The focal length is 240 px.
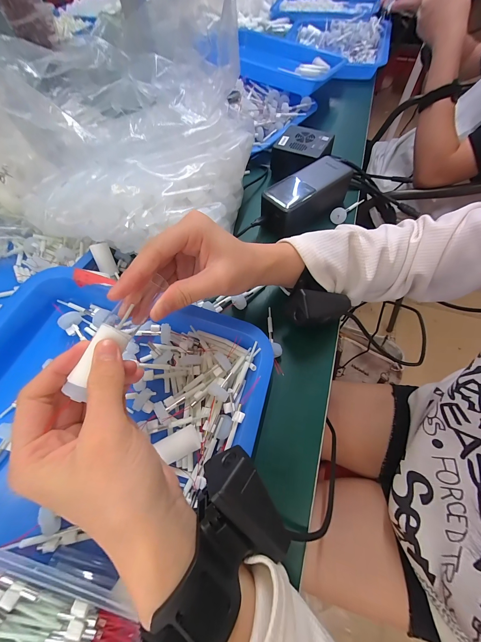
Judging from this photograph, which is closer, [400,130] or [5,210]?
[5,210]

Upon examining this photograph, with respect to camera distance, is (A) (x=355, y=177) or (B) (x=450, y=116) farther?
(B) (x=450, y=116)

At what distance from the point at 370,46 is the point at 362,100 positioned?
0.716 feet

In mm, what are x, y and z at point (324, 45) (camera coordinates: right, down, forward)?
(228, -748, 664)

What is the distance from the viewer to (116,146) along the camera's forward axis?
274 millimetres

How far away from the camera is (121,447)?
0.125 metres

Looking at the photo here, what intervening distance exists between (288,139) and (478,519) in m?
0.519

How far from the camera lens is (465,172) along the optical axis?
508mm

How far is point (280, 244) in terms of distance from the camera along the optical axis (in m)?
0.236

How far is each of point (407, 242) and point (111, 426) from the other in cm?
31.1

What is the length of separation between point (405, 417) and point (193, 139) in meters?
0.490

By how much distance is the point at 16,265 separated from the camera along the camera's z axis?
31.2 centimetres

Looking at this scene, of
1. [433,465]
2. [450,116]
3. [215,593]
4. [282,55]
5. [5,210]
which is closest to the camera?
[215,593]

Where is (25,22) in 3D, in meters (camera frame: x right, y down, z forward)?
(-0.462, -0.639, 0.524)

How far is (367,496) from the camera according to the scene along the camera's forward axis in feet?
1.267

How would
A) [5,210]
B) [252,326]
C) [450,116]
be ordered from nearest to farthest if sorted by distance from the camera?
[252,326] < [5,210] < [450,116]

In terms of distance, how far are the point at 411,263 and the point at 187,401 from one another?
273 millimetres

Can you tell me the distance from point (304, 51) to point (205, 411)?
2.487 feet

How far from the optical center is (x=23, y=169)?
304mm

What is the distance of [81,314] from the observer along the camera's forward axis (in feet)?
0.865

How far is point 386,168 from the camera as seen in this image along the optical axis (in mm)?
711

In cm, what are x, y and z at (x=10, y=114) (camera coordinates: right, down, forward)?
(-23.4, -21.1, 25.0)

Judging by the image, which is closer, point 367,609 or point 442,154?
point 367,609
